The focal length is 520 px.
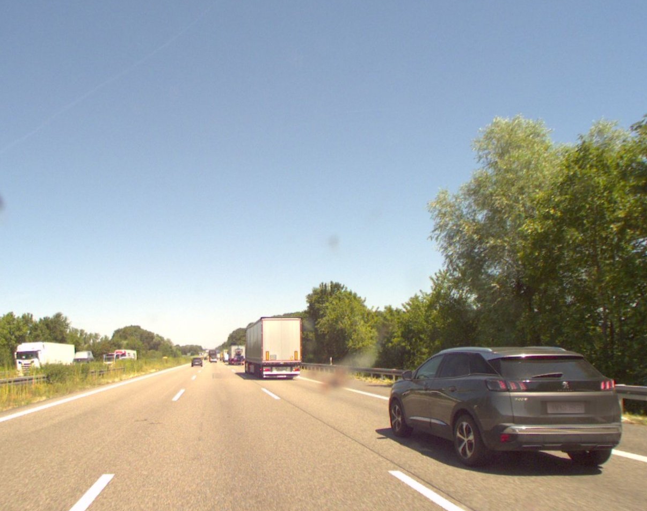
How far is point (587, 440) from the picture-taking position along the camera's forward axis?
5.86 metres

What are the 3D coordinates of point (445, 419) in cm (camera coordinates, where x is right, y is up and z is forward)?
(174, -242, 800)

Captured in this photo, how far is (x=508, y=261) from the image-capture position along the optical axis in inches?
949

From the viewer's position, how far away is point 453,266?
25.8 metres

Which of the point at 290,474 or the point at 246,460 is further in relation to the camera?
the point at 246,460

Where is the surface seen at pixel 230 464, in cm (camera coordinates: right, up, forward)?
(-128, -286, 684)

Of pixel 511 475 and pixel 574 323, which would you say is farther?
pixel 574 323

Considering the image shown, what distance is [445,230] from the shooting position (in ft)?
84.3

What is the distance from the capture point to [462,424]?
776cm

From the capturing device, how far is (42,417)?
11.8 m

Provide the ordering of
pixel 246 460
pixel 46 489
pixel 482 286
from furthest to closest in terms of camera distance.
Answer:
pixel 482 286 → pixel 246 460 → pixel 46 489

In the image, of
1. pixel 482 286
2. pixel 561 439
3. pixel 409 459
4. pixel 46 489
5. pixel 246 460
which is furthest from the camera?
pixel 482 286

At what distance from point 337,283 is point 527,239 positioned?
43261 millimetres

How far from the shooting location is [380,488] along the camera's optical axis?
19.1ft

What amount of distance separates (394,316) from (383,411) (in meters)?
23.4

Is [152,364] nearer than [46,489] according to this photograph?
No

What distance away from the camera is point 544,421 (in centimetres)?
607

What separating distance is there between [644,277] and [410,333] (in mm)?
20176

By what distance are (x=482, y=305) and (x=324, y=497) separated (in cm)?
2281

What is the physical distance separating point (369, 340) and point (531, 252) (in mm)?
28641

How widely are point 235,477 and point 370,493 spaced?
1.64 metres

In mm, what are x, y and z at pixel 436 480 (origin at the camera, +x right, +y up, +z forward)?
(1320, -2652, 6294)

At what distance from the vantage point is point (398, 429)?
10566mm
